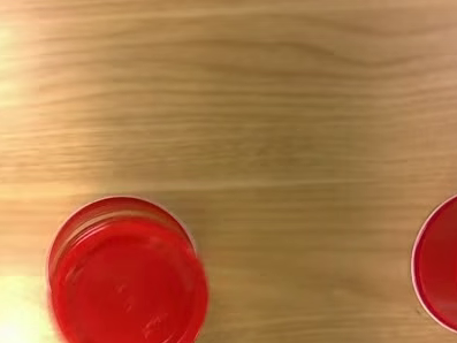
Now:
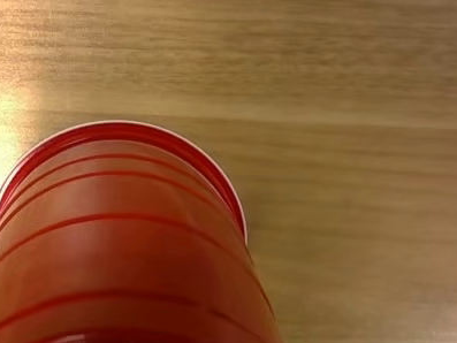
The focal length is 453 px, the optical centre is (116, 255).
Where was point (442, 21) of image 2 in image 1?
[274, 134]
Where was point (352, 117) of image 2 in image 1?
[242, 183]
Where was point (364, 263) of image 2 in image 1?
[272, 266]
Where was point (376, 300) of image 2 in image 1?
[287, 290]
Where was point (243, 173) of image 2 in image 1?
[189, 218]
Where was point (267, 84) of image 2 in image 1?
[193, 171]
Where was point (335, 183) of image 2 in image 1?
[242, 219]
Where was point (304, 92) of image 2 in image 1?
[213, 173]
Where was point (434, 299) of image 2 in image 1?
[323, 286]
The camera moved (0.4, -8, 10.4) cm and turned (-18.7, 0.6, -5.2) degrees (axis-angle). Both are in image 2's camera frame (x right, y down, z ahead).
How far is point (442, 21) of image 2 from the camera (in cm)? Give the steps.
Match in image 1: (274, 134)
Lens distortion: too large to triangulate
Depth: about 13.9 cm
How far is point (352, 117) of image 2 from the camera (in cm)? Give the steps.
Match in image 1: (242, 183)
Lens distortion: small
With the camera's turn undone = (242, 183) rotated by (18.7, -0.6, 5.2) degrees = (264, 31)
Disparity in x = 264 - 352 = -88 px
Pixels from centre = 264 - 116 = 148 px
Depth = (focal length * move right - pixels from centre * move ahead) / disparity = (453 * 0.4 - 148 * 10.4) / (-88) = (181.2 - 1539.2) / (-88) = -1358 / (-88) = 15.4 cm
